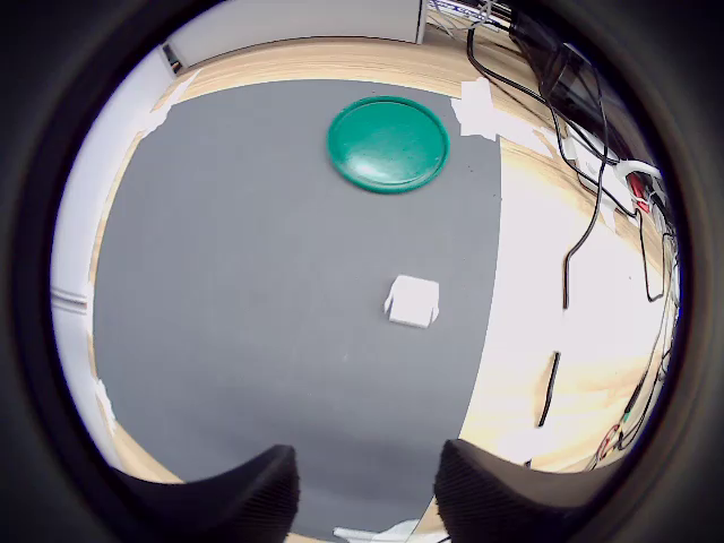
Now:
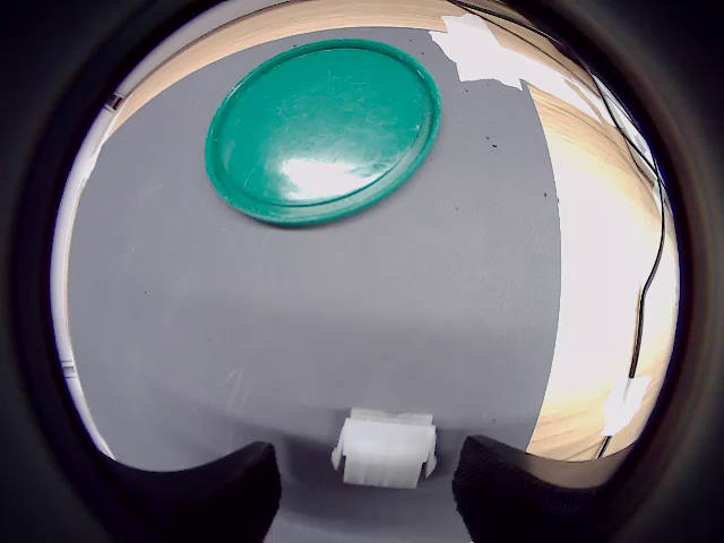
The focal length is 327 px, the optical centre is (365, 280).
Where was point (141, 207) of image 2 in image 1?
[259, 165]
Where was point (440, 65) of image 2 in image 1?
[452, 124]
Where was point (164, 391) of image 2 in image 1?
[260, 280]
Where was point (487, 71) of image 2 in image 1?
[477, 129]
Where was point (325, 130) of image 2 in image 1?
[392, 152]
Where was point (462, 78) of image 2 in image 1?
[462, 134]
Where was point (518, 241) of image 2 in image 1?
[477, 215]
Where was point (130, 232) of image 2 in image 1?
[245, 178]
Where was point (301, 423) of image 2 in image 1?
[365, 289]
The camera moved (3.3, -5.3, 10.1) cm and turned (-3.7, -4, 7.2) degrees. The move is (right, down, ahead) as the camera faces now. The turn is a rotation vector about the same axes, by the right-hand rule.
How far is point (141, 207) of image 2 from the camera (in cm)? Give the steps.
In image 1: (259, 165)
Lens distortion: too large to triangulate
Estimated depth ≈ 10.5 cm
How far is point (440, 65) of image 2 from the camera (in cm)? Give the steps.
In image 1: (452, 124)
Lens distortion: too large to triangulate
Estimated depth ≈ 9.3 cm
